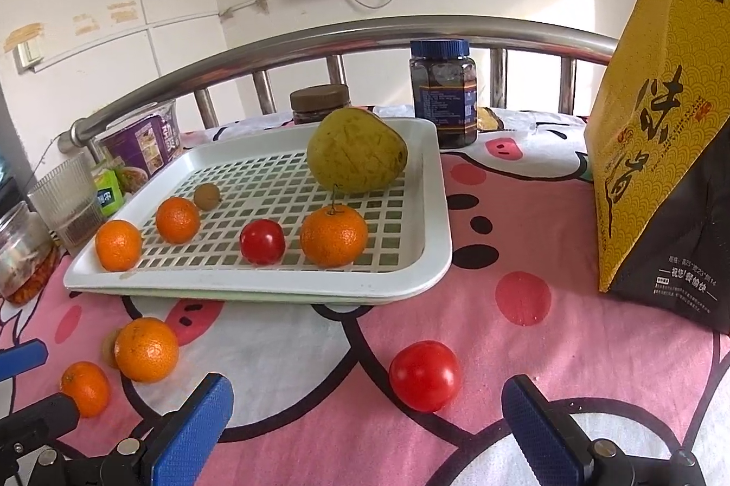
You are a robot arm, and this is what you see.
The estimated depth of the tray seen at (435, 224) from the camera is 0.18m.
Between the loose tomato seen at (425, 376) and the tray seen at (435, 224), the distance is 0.09m.
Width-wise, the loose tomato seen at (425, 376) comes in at 0.03m.
